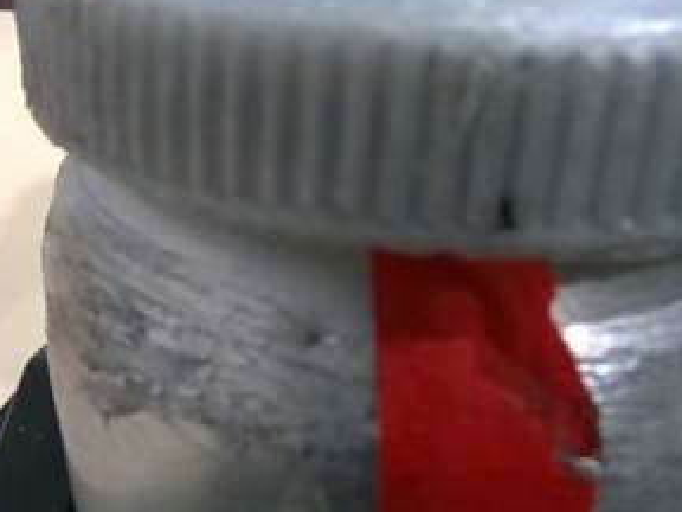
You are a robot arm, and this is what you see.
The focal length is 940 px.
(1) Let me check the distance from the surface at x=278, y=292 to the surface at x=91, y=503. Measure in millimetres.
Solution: 19 mm
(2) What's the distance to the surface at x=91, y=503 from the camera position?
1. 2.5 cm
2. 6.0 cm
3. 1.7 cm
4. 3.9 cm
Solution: 2. 6.0 cm
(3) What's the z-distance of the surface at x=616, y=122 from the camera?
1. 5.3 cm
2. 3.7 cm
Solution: 1. 5.3 cm
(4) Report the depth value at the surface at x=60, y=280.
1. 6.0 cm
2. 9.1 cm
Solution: 1. 6.0 cm
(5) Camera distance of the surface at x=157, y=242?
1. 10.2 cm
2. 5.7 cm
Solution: 2. 5.7 cm
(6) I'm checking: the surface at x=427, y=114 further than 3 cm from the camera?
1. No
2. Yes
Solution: 2. Yes
